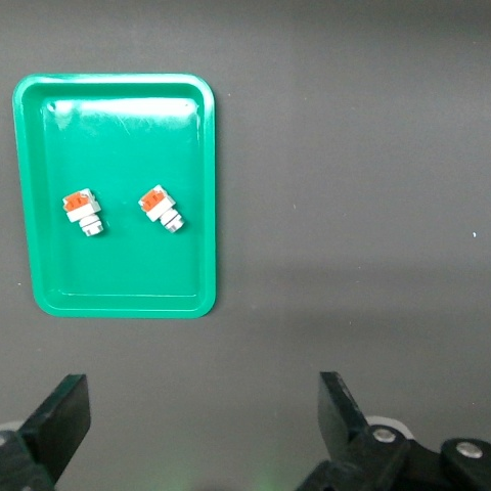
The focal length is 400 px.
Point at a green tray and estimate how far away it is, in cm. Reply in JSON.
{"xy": [115, 135], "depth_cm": 54.6}
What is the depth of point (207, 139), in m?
0.517
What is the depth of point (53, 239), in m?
0.578
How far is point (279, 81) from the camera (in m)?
0.527
